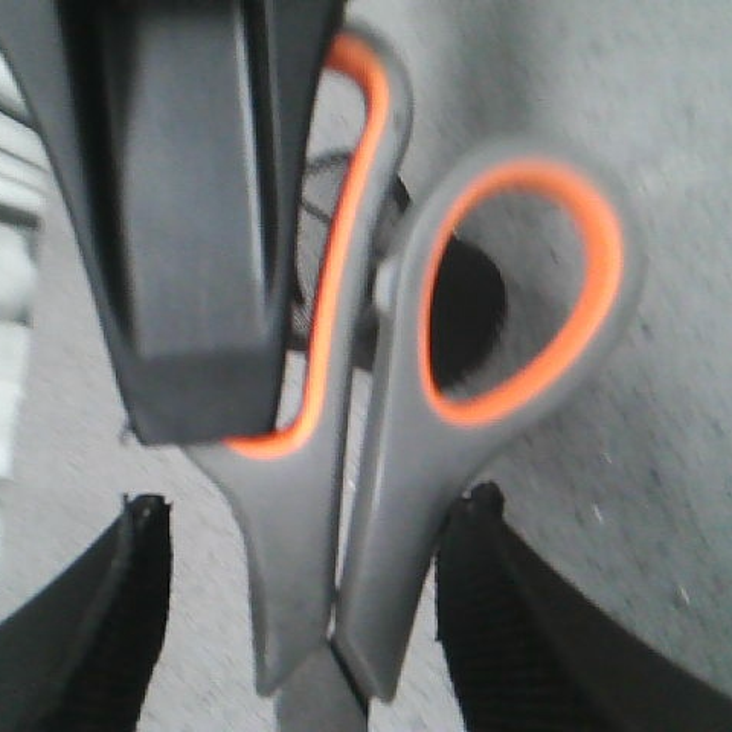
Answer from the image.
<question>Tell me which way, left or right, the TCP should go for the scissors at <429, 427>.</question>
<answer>right</answer>
